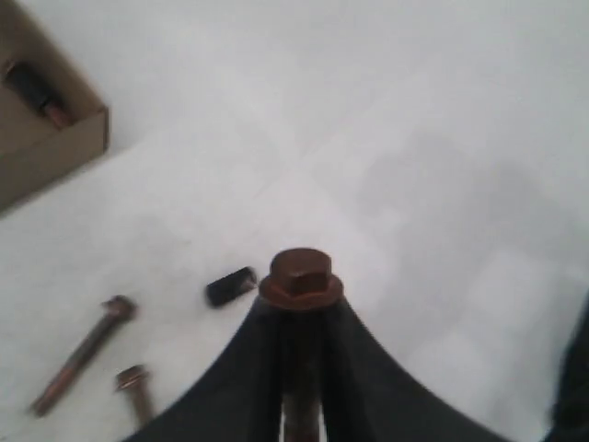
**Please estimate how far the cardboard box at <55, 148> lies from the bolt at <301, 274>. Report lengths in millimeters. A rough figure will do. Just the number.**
272

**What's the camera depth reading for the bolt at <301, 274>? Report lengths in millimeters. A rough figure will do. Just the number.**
100

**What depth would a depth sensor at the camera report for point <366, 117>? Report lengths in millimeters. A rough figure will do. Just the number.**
498

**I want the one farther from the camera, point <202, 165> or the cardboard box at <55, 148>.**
point <202, 165>

